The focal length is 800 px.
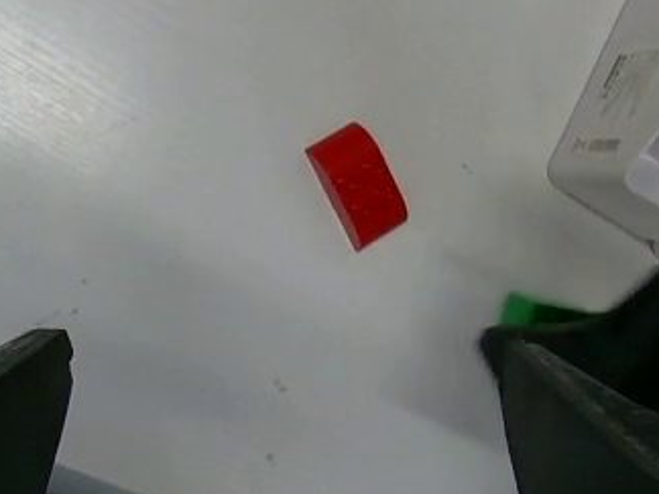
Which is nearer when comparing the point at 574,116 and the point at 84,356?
the point at 84,356

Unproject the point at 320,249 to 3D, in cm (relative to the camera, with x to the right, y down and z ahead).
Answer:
(-0.5, 0.1, 43.1)

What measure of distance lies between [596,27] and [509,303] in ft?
0.563

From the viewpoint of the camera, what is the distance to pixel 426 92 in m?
0.442

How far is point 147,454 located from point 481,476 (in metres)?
0.204

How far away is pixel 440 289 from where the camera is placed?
0.460m

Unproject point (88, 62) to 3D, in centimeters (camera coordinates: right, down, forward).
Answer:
(-11.4, -8.8, 37.8)

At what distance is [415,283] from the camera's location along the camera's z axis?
0.454 metres

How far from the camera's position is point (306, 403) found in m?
0.438

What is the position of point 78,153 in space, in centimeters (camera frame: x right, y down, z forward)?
(-12.0, -4.5, 38.2)

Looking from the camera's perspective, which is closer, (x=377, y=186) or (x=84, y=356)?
(x=84, y=356)

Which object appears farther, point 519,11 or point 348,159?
point 519,11

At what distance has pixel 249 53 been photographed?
15.95 inches

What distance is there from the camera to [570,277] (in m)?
0.491

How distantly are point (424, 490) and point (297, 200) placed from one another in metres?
0.191

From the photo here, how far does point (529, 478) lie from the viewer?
129 millimetres

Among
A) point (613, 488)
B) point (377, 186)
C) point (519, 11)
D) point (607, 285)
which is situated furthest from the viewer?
point (607, 285)

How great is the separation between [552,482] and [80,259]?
313 mm

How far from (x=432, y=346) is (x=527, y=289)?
0.230 ft

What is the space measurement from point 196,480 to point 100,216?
14.9cm

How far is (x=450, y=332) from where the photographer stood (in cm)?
46.6

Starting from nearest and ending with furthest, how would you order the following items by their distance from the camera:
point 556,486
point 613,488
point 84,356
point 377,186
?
point 613,488, point 556,486, point 84,356, point 377,186

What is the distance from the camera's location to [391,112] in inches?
17.20
